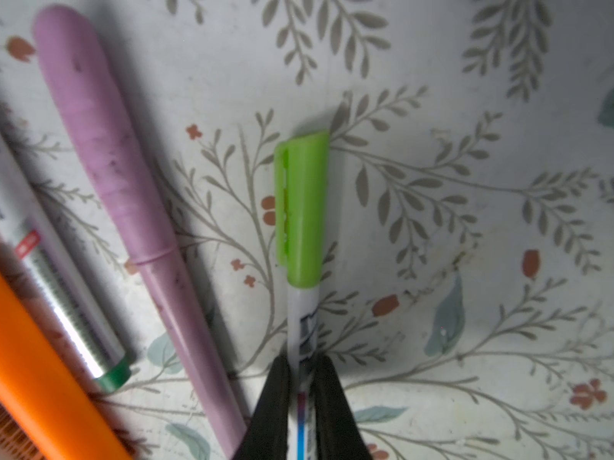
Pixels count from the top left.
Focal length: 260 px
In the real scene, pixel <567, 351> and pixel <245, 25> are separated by 15.0 cm, point to point.
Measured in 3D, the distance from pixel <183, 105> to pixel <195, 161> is 1.4 cm.
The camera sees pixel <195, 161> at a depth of 7.6 cm.
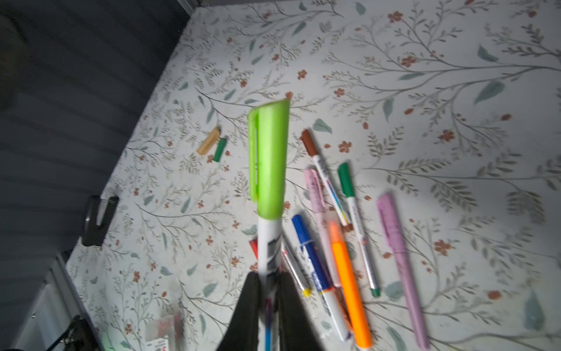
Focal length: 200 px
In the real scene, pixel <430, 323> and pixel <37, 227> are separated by 75.8 cm, point to point.
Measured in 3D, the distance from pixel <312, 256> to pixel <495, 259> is 16.7 cm.
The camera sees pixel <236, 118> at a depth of 36.5 cm.
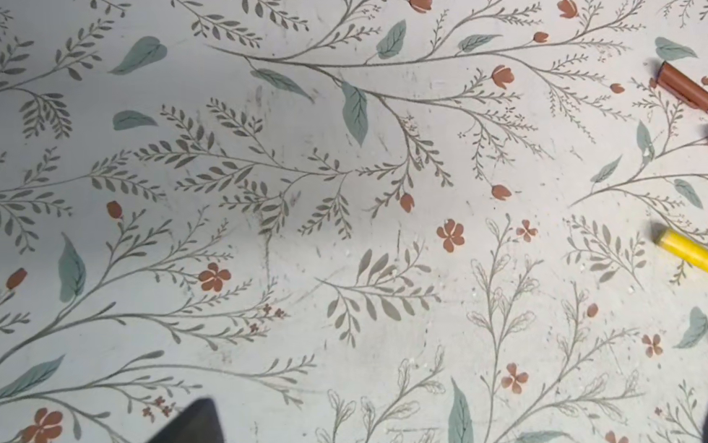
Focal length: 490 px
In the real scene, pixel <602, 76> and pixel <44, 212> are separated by 33.5 cm, point to point.
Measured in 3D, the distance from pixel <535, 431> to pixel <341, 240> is 14.1 cm.
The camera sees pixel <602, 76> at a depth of 29.5 cm.
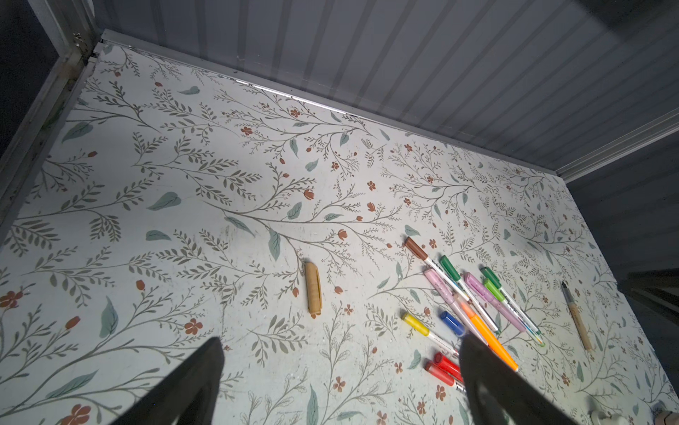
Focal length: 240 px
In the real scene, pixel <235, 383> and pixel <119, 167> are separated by 25.4 cm, point to point.
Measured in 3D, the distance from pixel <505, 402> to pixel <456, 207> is 45.9 cm.
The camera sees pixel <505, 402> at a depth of 6.8 cm.
